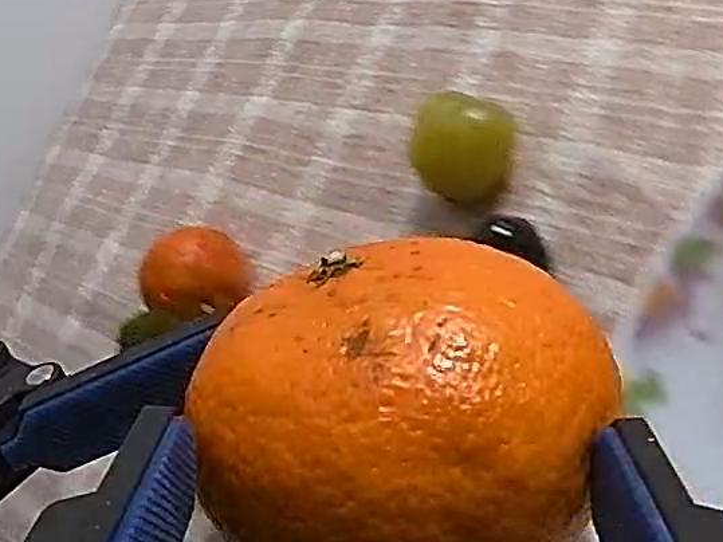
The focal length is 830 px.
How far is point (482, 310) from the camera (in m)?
0.115
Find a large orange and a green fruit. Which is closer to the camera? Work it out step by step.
Large orange: at (411, 399), depth ≈ 10.6 cm
Green fruit: at (462, 138), depth ≈ 24.2 cm
Comparison: 10.6 < 24.2
Closer to the camera: large orange
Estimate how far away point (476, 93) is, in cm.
27.9
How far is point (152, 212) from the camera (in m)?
0.349
